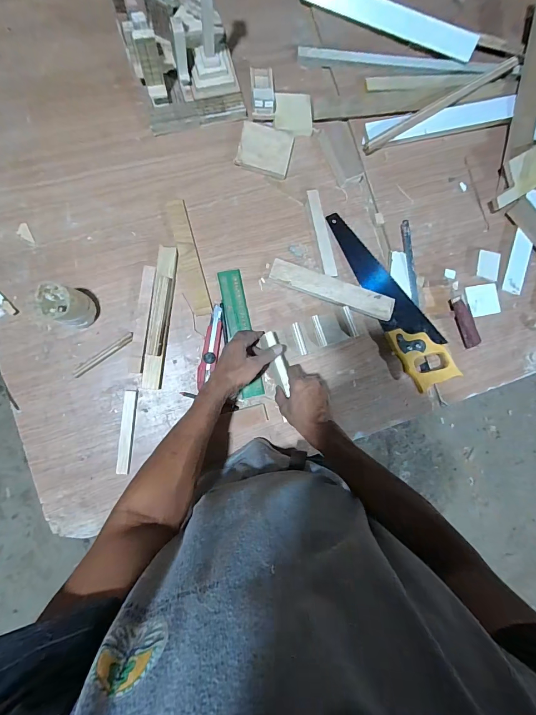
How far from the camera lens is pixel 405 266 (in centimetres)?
69.8

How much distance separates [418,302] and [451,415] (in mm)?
1023

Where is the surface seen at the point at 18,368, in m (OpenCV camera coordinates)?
(-0.447, 0.019, 0.601)

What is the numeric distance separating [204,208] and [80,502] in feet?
1.977

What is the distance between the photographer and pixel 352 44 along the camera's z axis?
2.472ft

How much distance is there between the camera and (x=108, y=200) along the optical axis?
2.130 ft

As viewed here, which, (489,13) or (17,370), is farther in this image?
(489,13)

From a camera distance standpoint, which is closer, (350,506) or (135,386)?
(350,506)

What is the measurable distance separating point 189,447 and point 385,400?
43.6 centimetres

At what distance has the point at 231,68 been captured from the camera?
667mm

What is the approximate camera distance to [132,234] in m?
0.651

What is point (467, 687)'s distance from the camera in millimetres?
179

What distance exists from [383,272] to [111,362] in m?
0.568

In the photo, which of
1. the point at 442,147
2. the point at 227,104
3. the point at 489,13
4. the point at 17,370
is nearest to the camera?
the point at 17,370

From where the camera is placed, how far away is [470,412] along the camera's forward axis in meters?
1.529

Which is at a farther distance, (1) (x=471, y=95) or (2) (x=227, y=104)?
(1) (x=471, y=95)

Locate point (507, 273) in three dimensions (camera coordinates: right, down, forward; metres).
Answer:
(0.526, -0.185, 0.737)

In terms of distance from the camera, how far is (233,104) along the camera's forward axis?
67.4 cm

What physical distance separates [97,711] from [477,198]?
0.976 metres

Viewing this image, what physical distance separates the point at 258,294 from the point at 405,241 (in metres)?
0.327

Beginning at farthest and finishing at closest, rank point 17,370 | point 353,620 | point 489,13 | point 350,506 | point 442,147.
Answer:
point 489,13
point 442,147
point 17,370
point 350,506
point 353,620

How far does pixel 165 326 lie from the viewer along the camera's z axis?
63.1cm

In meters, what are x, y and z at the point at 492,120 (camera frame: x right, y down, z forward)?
(0.503, -0.531, 0.752)
